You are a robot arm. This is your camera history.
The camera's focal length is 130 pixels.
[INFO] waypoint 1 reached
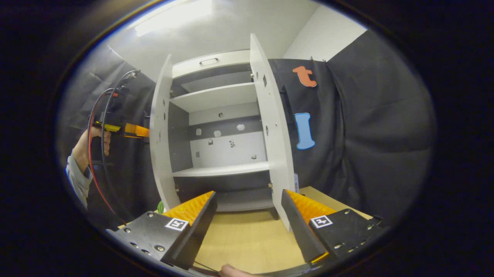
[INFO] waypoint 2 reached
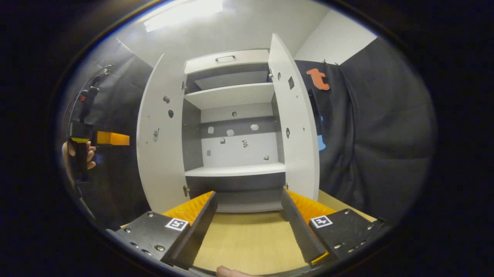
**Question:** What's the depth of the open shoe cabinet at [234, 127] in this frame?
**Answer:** 33.6 inches.

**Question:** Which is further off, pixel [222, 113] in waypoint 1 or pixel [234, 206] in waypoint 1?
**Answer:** Pixel [222, 113] in waypoint 1.

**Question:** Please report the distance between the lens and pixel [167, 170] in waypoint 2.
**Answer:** 16.0 inches.

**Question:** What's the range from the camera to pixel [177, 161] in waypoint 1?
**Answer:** 23.6 inches.

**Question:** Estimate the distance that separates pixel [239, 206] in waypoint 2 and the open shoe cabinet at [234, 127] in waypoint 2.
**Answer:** 22.9 inches.

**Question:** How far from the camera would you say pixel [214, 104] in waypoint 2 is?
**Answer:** 31.5 inches.

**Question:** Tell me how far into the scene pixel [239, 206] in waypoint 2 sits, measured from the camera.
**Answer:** 22.9 inches.

